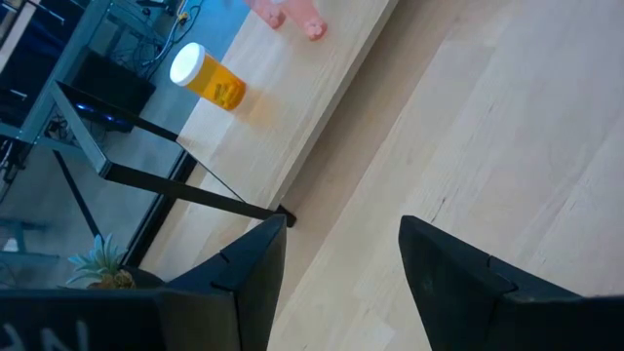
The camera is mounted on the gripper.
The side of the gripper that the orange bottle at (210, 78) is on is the left.
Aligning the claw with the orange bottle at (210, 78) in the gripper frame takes 12 centimeters left and 4 centimeters up.
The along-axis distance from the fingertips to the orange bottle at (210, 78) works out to 24 centimeters.
